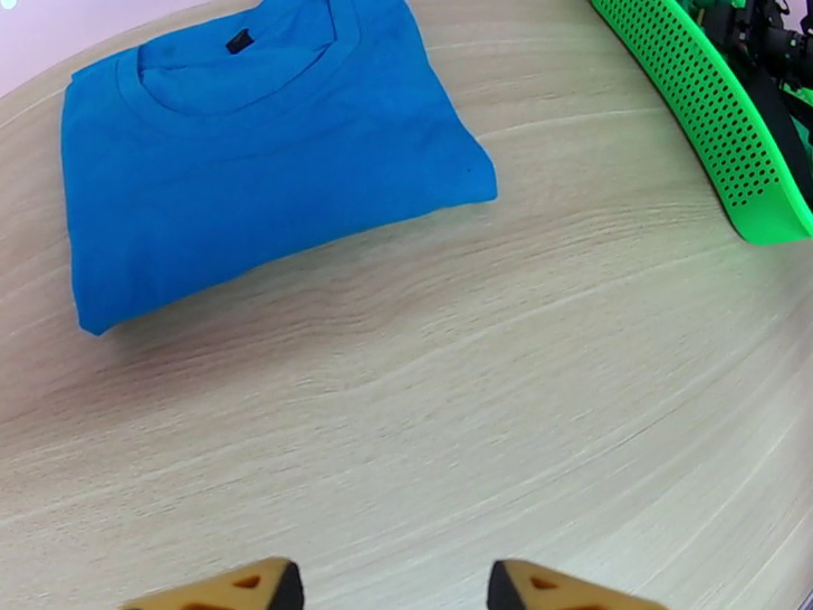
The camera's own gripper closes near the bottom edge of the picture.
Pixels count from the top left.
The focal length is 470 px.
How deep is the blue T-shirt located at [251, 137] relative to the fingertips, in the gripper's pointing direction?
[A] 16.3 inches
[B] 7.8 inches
B
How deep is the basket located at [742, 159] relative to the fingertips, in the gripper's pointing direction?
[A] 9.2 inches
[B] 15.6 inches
A
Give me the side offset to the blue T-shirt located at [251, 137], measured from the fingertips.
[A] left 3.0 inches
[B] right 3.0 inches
A
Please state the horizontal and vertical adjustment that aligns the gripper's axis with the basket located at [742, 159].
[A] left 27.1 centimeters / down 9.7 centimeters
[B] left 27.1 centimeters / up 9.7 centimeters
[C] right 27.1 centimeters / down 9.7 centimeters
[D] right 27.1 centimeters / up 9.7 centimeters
D
